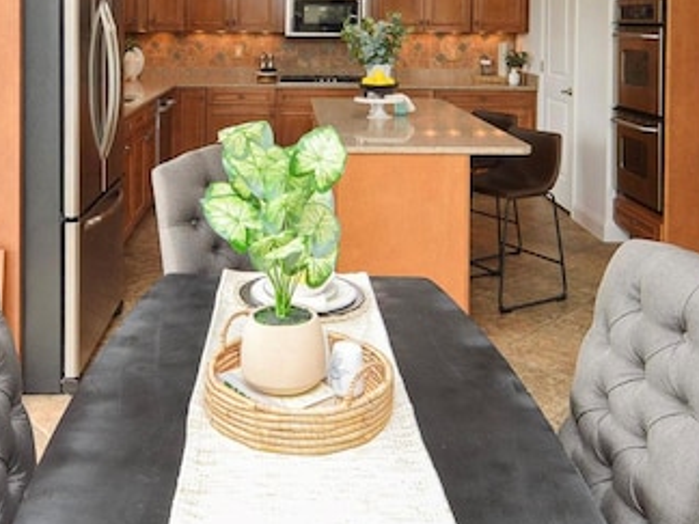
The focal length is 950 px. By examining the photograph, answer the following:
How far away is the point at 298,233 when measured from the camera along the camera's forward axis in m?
1.37

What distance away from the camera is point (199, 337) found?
1900 mm

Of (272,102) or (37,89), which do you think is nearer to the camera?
(37,89)

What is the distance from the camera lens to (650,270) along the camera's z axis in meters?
1.58

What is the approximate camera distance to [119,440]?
4.59 ft

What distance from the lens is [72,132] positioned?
3.33m

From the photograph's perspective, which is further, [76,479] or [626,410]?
[626,410]

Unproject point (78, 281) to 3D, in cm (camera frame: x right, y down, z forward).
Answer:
(-101, 7, 349)

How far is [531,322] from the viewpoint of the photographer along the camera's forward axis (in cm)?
457

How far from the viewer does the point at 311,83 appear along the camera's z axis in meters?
8.12

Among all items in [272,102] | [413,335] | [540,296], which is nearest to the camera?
[413,335]

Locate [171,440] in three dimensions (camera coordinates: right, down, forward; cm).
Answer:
(-26, 26, 141)

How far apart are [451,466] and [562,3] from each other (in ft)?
21.2

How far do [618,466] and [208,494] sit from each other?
64cm

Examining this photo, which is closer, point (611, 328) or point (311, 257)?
point (311, 257)

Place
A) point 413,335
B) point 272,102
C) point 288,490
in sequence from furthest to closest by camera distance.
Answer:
point 272,102
point 413,335
point 288,490

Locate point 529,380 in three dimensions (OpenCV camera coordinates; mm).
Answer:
(692, 455, 3768)

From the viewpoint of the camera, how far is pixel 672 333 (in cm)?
149

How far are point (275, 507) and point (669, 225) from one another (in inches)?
185

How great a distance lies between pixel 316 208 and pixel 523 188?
11.7ft

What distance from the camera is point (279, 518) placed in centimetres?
119

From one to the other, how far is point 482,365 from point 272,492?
2.06 feet

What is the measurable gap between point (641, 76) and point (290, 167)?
4773mm
